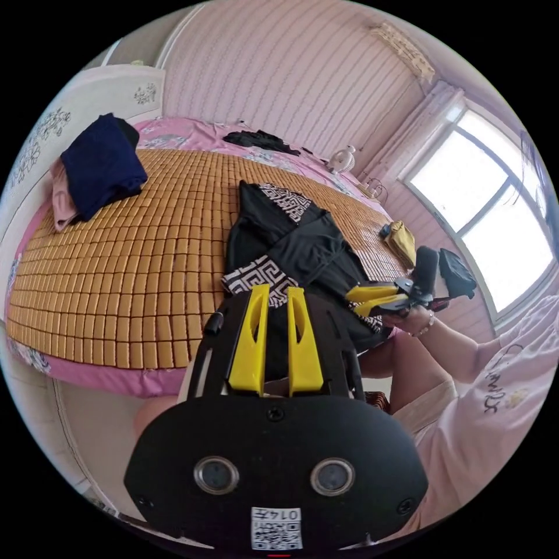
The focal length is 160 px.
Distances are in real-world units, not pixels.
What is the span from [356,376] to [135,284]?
1.260ft

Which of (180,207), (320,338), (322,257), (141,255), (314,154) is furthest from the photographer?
(314,154)

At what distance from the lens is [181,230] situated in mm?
368

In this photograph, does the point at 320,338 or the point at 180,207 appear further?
the point at 180,207

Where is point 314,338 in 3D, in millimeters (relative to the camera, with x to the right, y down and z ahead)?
(17, 27, 81)

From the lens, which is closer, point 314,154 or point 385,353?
point 385,353

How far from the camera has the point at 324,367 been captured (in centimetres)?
6.7

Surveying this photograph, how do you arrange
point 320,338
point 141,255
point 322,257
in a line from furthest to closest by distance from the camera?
point 322,257
point 141,255
point 320,338

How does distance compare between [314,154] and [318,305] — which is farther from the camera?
[314,154]

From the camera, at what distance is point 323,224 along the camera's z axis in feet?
2.236

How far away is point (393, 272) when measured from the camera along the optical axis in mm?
792

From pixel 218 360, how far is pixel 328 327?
0.060 meters

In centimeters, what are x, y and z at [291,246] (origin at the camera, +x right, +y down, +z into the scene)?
(3.2, -12.0, 50.1)

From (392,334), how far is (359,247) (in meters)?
0.435

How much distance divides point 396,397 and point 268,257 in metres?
0.604

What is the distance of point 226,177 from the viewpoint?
59.1 cm

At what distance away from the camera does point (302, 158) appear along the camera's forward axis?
133.6cm

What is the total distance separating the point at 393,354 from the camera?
563 mm

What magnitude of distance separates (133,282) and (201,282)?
150 mm

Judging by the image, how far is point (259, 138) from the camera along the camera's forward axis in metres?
1.055

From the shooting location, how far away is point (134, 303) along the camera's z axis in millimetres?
239

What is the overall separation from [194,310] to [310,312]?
10.64 inches

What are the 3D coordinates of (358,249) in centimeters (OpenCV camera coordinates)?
(37.5, -17.2, 73.0)
